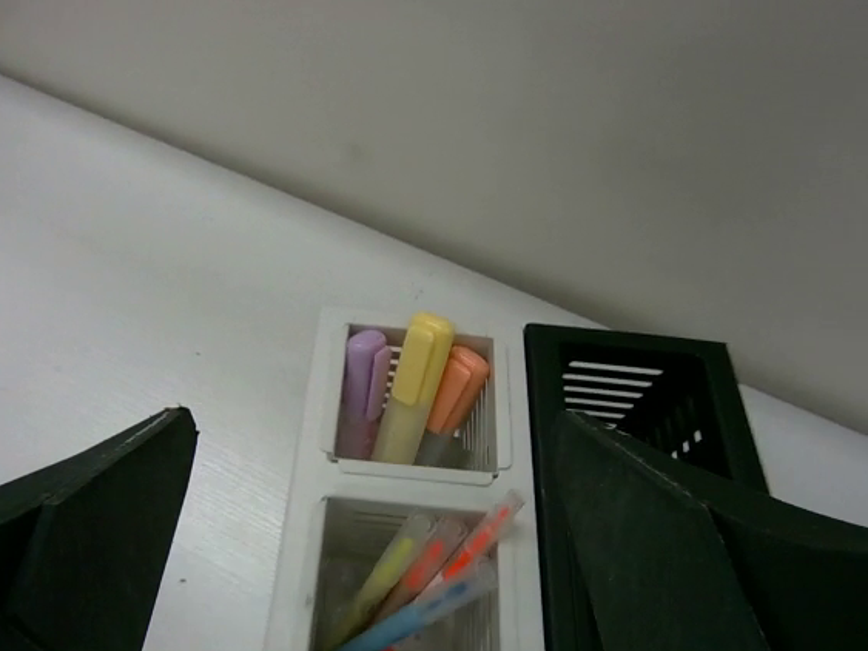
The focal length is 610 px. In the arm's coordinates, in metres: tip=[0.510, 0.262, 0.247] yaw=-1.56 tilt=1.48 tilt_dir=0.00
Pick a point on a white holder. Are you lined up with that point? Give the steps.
White holder: pixel (295, 574)
Spot straight below the gripper: (352, 589)
Error right in the image: about -0.024 m
Error up in the image: about -0.006 m, ignoring height (the point only appears above the landing spot because of the viewpoint)
Image right, in the arm's axes = (cos(yaw), sin(yaw)) = (cos(-1.56), sin(-1.56)) = (0.011, -1.000)
Image up, in the arm's axes = (-sin(yaw), cos(yaw)) = (1.000, 0.011)
Move = error right * image right + error up * image up = -0.024 * (0.011, -1.000) + (-0.006) * (1.000, 0.011) = (-0.006, 0.024) m
New position = tip + move = (0.510, 0.262) + (-0.006, 0.024) = (0.504, 0.286) m
Distance to move = sqrt((-0.006)^2 + 0.024^2) = 0.025 m
Lined up (within 0.02 m)? 0.025 >= 0.02, so no
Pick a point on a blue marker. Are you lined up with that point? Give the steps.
Blue marker: pixel (375, 642)
Spot straight below the gripper: (352, 589)
Error right in the image: about 0.011 m
Error up in the image: about -0.022 m
Image right, in the arm's axes = (cos(yaw), sin(yaw)) = (cos(-1.56), sin(-1.56)) = (0.011, -1.000)
Image up, in the arm's axes = (-sin(yaw), cos(yaw)) = (1.000, 0.011)
Move = error right * image right + error up * image up = 0.011 * (0.011, -1.000) + (-0.022) * (1.000, 0.011) = (-0.022, -0.011) m
New position = tip + move = (0.510, 0.262) + (-0.022, -0.011) = (0.488, 0.251) m
Distance to move = sqrt((-0.022)^2 + (-0.011)^2) = 0.025 m
Lined up (within 0.02 m)? 0.025 >= 0.02, so no
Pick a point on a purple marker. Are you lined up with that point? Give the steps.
Purple marker: pixel (363, 392)
Spot straight below the gripper: (352, 589)
Error right in the image: about 0.003 m
Error up in the image: about 0.085 m
Image right, in the arm's axes = (cos(yaw), sin(yaw)) = (cos(-1.56), sin(-1.56)) = (0.011, -1.000)
Image up, in the arm's axes = (-sin(yaw), cos(yaw)) = (1.000, 0.011)
Move = error right * image right + error up * image up = 0.003 * (0.011, -1.000) + 0.085 * (1.000, 0.011) = (0.085, -0.002) m
New position = tip + move = (0.510, 0.262) + (0.085, -0.002) = (0.595, 0.260) m
Distance to move = sqrt(0.085^2 + (-0.002)^2) = 0.085 m
Lined up (within 0.02 m)? 0.085 >= 0.02, so no
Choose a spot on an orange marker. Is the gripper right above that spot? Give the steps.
Orange marker: pixel (455, 389)
Spot straight below the gripper: (352, 589)
Error right in the image: about 0.049 m
Error up in the image: about 0.087 m
Image right, in the arm's axes = (cos(yaw), sin(yaw)) = (cos(-1.56), sin(-1.56)) = (0.011, -1.000)
Image up, in the arm's axes = (-sin(yaw), cos(yaw)) = (1.000, 0.011)
Move = error right * image right + error up * image up = 0.049 * (0.011, -1.000) + 0.087 * (1.000, 0.011) = (0.088, -0.048) m
New position = tip + move = (0.510, 0.262) + (0.088, -0.048) = (0.598, 0.214) m
Distance to move = sqrt(0.088^2 + (-0.048)^2) = 0.100 m
Lined up (within 0.02 m)? 0.100 >= 0.02, so no
